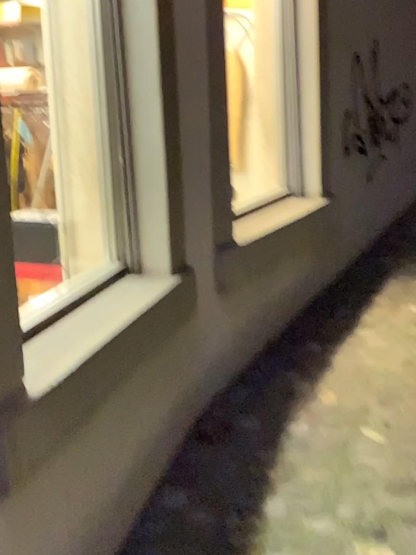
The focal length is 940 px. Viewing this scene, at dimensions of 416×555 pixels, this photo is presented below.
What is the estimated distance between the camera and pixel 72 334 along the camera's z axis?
215 centimetres

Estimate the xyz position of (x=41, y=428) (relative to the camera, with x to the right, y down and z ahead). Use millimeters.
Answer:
(-319, 289, 1837)

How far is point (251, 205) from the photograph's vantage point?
11.7ft

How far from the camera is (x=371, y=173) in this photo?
14.5 feet

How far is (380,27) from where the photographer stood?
457 centimetres

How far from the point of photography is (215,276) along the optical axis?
299 centimetres

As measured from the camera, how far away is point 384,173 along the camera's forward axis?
15.4ft

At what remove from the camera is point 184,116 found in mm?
2759

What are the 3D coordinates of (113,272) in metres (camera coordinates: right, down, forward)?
(-0.26, -0.02, 2.63)

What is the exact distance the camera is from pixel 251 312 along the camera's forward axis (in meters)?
3.26

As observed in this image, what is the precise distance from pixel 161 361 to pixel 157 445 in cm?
23

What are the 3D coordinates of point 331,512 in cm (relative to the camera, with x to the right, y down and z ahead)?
(31, 59, 237)

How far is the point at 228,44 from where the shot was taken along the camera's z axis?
309cm
